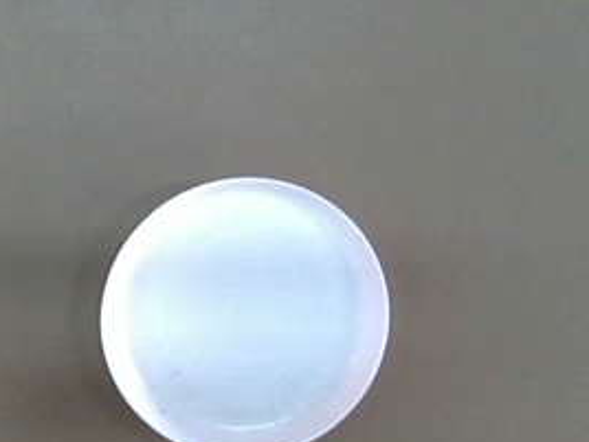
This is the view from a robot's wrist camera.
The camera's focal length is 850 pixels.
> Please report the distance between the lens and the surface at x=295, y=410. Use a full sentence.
By my estimate, the surface at x=295, y=410 is 57.0 cm from the camera.
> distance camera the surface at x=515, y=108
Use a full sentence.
In camera coordinates, the surface at x=515, y=108 has a depth of 58.3 cm.
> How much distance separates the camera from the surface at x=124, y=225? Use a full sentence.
The surface at x=124, y=225 appears at a camera distance of 54.4 cm.
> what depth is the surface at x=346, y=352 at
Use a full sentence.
The z-distance from the camera to the surface at x=346, y=352 is 57.0 cm.
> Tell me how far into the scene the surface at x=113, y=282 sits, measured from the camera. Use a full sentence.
The estimated depth of the surface at x=113, y=282 from the camera is 52.8 cm.
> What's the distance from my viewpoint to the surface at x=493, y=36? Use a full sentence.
The range from the camera to the surface at x=493, y=36 is 57.5 cm.
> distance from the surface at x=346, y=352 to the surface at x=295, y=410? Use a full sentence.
A string stretched from the surface at x=346, y=352 to the surface at x=295, y=410 would measure 5.1 cm.
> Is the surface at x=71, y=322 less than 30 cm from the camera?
Nope
